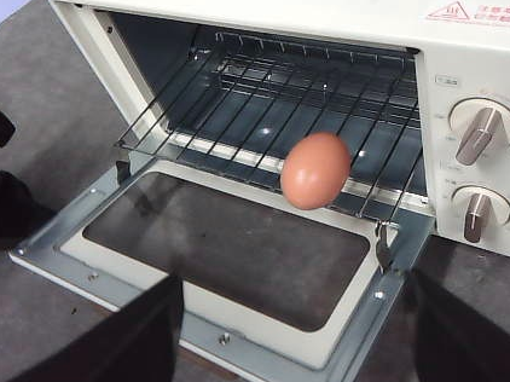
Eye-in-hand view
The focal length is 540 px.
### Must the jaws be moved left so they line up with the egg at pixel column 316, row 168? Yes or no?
No.

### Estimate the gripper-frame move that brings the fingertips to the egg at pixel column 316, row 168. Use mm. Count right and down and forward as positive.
[15, 61, 221]

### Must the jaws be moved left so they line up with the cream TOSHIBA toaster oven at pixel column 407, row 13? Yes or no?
No.

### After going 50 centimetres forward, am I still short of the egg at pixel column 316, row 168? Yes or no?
No.

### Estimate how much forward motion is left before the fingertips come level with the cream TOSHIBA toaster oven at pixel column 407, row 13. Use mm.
195

